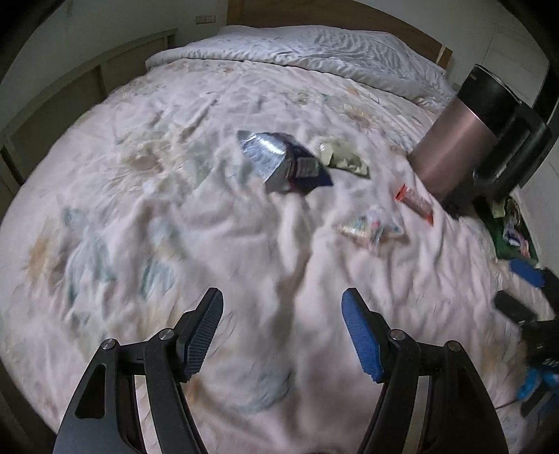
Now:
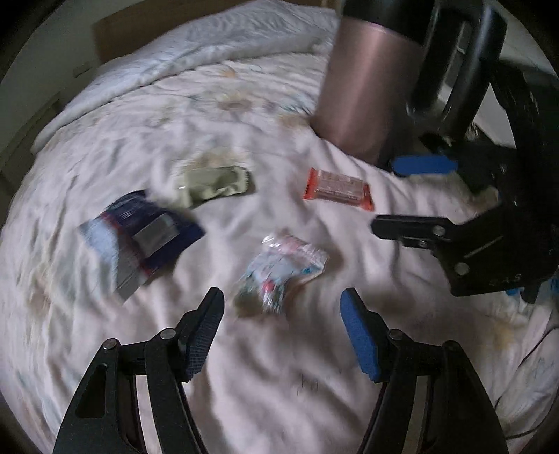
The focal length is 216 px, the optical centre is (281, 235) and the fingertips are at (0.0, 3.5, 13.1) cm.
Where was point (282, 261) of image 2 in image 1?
[384, 216]
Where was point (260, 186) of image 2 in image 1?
[372, 177]
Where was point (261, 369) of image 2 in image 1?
[349, 277]
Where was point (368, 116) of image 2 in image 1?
[447, 170]
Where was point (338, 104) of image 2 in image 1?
[430, 154]
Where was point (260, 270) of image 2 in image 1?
[371, 216]
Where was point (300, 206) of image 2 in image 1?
[393, 200]
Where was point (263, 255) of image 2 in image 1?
[371, 210]
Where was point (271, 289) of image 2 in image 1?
[377, 226]
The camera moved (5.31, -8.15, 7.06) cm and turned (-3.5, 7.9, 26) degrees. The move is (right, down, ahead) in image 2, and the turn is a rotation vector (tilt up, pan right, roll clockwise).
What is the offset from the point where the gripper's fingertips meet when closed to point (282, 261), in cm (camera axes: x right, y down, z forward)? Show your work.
Same point in image 1: (384, 216)
Lens distortion: too large to triangulate
Estimated depth ≈ 13.4 cm
Right of the camera = (x − centre x) × depth ÷ focal length = (282 − 281) × 13.4 ÷ 216 = 0.1 cm
Down from the camera = (y − centre y) × depth ÷ focal length = (261 − 235) × 13.4 ÷ 216 = 1.6 cm
Offset = (right, down, depth) − fingertips = (0.1, 1.6, 13.4) − (0.0, 3.5, 13.1) = (0.1, -1.9, 0.3) cm
Between the fingers? maybe
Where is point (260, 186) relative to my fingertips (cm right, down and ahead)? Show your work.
Same point in image 1: (372, 177)
Lens distortion: too large to triangulate
Estimated depth ≈ 18.3 cm
Right of the camera ≈ -1.8 cm
Down from the camera ≈ -4.3 cm
Offset = (right, down, depth) − fingertips = (-1.8, -4.3, 18.3) − (0.0, 3.5, 13.1) = (-1.8, -7.8, 5.2) cm
Between the fingers? no
